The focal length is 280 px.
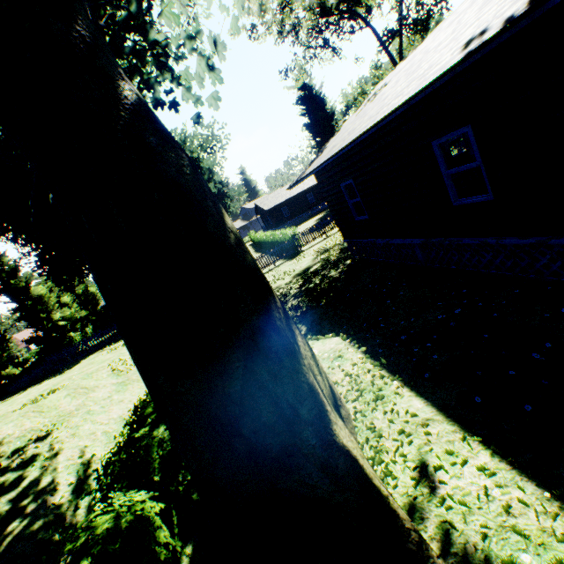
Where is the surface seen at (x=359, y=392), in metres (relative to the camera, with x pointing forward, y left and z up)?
(4.93, -1.35, -1.93)

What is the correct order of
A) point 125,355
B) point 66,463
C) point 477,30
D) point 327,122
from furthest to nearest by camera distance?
point 327,122 > point 125,355 > point 66,463 > point 477,30

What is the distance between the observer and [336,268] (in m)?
14.0

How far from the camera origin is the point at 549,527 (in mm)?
2416

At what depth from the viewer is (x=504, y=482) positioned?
9.31 feet

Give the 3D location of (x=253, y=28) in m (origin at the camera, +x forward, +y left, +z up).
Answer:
(21.95, 2.23, 19.72)

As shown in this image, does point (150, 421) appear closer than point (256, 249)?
Yes

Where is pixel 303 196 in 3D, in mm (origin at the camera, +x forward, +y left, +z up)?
(48031, -3677, 14484)

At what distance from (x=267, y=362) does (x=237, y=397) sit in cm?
46

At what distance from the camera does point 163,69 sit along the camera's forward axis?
8.34m

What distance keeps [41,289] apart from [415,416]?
160 ft

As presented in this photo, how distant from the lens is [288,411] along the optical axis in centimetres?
262

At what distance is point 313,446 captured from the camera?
2592 mm

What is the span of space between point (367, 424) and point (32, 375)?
30077 mm

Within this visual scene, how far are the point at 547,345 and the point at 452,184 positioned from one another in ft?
13.8

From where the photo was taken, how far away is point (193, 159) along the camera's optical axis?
3306 centimetres

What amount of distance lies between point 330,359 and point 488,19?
6274 mm

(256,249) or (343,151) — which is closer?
(343,151)

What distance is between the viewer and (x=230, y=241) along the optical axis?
2.93 m

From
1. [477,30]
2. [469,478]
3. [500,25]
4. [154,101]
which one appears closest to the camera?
[469,478]

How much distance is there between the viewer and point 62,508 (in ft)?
20.3

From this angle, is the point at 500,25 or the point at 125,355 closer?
the point at 500,25

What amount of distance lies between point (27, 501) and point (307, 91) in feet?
164
